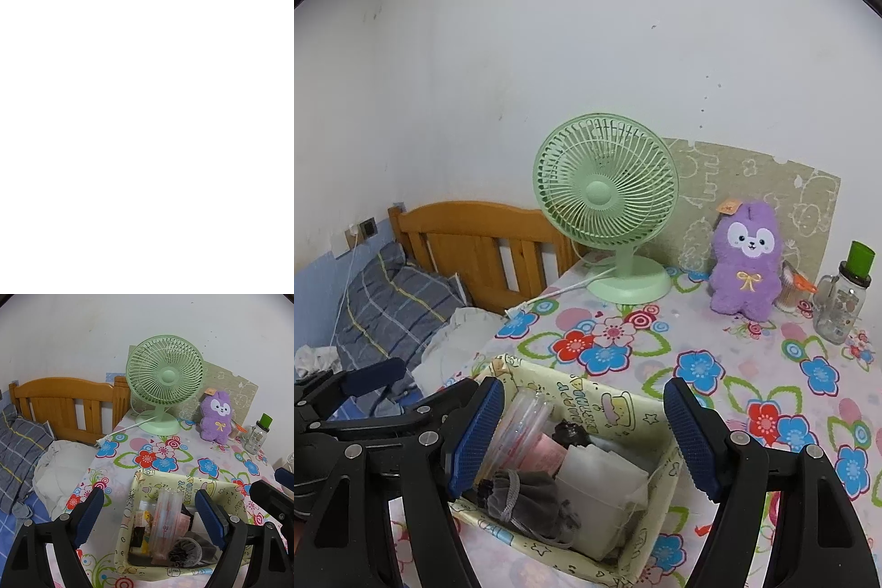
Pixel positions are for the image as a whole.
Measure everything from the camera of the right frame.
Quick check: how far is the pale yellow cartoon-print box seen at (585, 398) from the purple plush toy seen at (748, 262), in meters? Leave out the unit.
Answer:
0.360
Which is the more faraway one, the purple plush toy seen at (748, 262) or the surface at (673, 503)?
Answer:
purple plush toy seen at (748, 262)
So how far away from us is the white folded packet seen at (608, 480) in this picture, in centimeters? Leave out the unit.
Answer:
17.4
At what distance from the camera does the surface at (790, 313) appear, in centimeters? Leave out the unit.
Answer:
44.9
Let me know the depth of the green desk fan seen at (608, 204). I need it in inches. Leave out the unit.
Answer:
14.5
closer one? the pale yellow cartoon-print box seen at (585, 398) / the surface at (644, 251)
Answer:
pale yellow cartoon-print box seen at (585, 398)
